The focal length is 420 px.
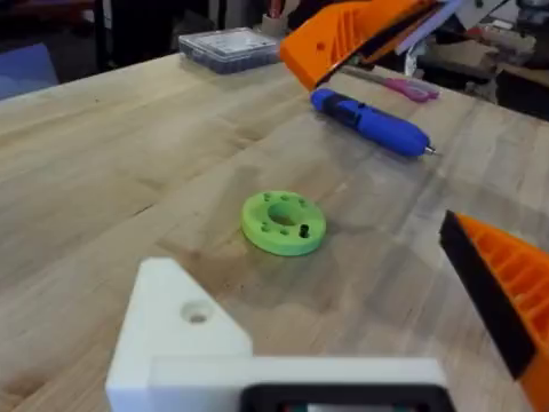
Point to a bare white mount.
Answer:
(182,332)

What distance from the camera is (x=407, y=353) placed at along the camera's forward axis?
34.8cm

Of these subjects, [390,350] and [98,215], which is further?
[98,215]

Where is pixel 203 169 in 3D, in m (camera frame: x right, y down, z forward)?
(-0.089, -0.045, 0.511)

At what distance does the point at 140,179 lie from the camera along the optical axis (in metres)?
0.474

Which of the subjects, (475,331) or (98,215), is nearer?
(475,331)

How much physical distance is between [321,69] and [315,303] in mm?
197

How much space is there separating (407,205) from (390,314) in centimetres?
18.8

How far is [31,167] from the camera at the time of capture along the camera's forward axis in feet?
1.496

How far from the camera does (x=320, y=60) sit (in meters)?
0.299

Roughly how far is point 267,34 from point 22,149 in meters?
0.594

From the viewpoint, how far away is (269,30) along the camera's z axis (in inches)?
37.03

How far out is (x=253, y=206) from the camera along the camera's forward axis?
440mm

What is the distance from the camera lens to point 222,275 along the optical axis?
379 millimetres

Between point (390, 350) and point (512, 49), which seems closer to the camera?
point (390, 350)

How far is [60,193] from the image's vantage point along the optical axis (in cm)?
42.9

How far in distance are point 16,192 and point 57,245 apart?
9.8cm

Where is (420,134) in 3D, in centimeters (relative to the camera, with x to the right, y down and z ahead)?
(20.8, -10.2, 61.1)
